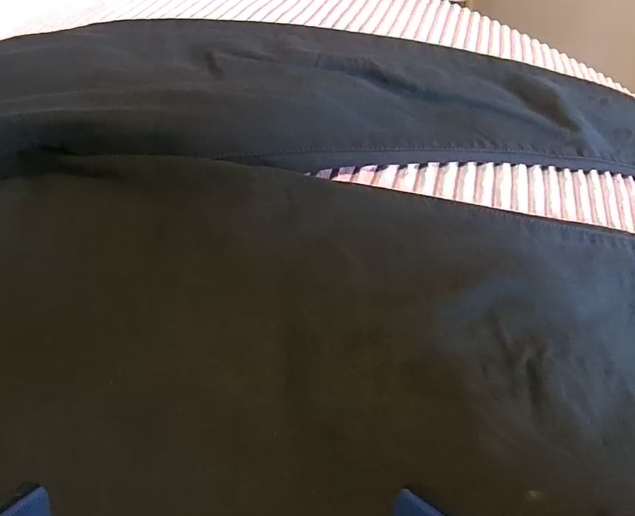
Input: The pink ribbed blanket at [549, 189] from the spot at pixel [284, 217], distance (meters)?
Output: Somewhere around 0.180m.
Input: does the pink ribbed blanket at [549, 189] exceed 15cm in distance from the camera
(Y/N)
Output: Y
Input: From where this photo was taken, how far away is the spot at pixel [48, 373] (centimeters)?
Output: It's about 19.6cm away.
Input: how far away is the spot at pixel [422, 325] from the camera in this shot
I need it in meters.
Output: It's 0.242m away.
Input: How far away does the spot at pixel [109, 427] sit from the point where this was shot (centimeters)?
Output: I'd say 18.5cm.
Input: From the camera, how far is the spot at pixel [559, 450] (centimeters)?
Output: About 20.8cm.
